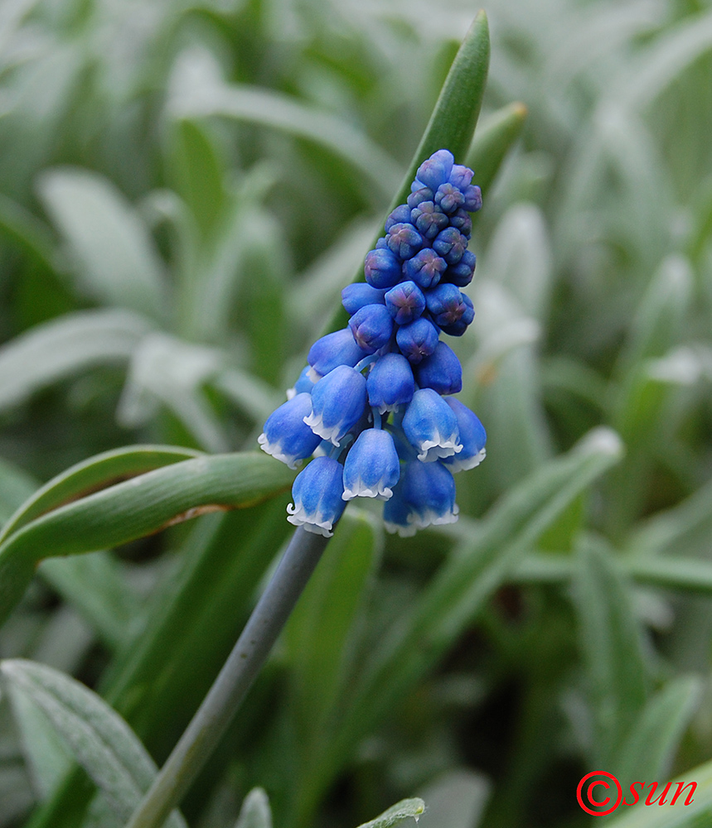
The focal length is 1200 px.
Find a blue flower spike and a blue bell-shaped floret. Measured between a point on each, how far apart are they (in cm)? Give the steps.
Blue flower spike: at (391, 371), depth ≈ 9.9 cm
Blue bell-shaped floret: at (317, 496), depth ≈ 9.9 cm
Offset across the image ≈ 1.2 cm
Depth offset = 9.9 - 9.9 = 0.0 cm
Distance = √(offset across the image² + depth offset²) = √(1.2² + 0.0²) = 1.2 cm
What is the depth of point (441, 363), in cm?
10.3
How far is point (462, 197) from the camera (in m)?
0.10
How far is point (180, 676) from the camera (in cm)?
14.6
